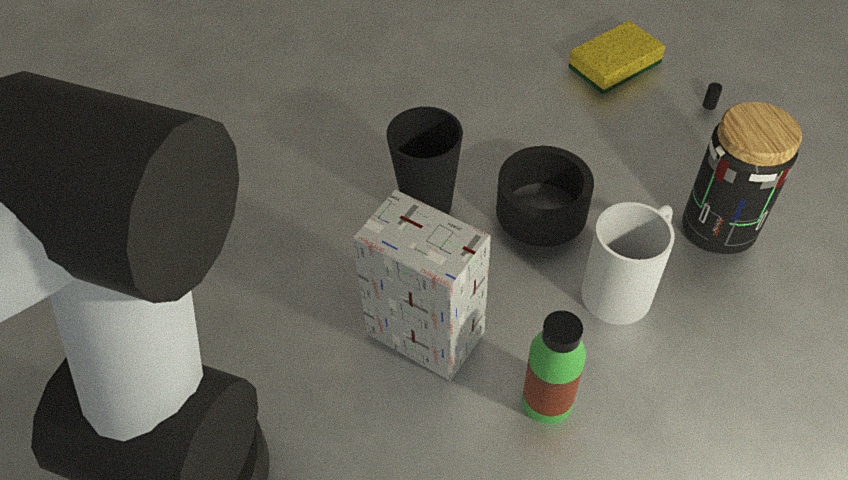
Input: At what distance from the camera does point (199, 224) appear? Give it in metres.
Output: 0.457 m
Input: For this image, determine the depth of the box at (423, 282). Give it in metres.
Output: 0.604 m
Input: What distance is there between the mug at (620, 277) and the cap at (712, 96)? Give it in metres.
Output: 0.328 m
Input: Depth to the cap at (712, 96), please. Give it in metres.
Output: 0.891 m
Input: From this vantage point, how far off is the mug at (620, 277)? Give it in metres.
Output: 0.679 m
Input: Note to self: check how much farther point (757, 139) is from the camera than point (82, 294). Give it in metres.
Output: 0.229 m
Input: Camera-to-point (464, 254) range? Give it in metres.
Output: 0.606 m
